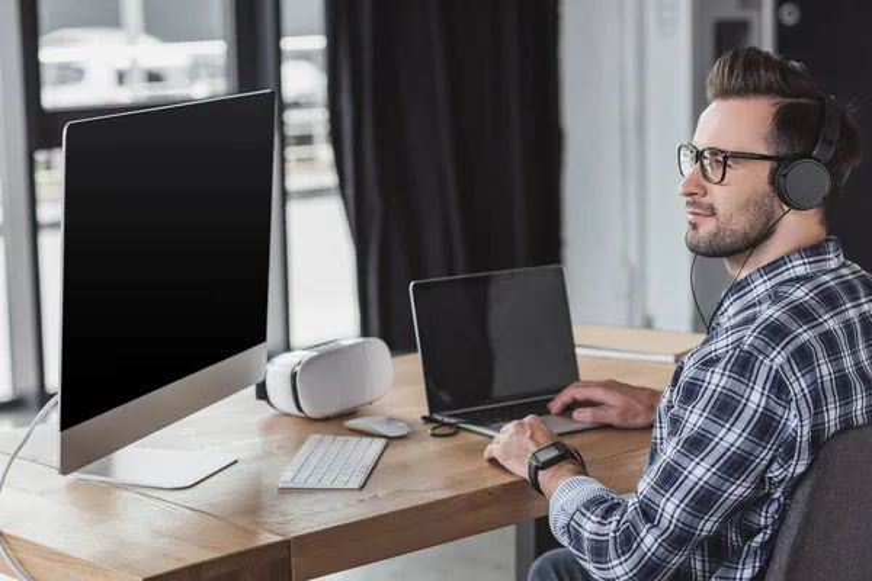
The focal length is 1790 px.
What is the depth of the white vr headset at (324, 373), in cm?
313.2
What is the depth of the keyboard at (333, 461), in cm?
285.0
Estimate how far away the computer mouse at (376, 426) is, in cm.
305.4
